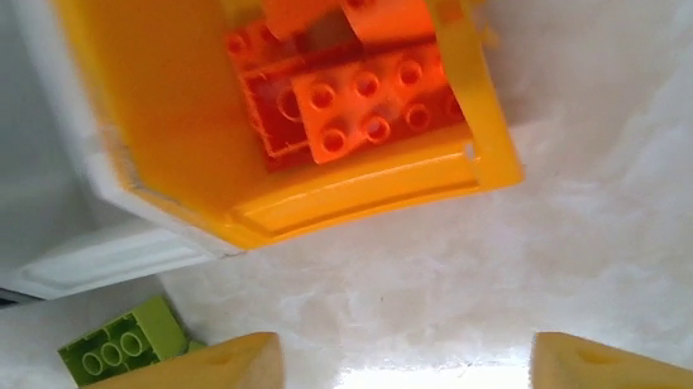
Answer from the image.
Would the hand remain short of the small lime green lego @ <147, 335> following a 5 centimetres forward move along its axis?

Yes

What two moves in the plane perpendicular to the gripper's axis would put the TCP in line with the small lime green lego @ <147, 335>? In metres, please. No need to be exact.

Left: 0.13 metres and down: 0.11 metres

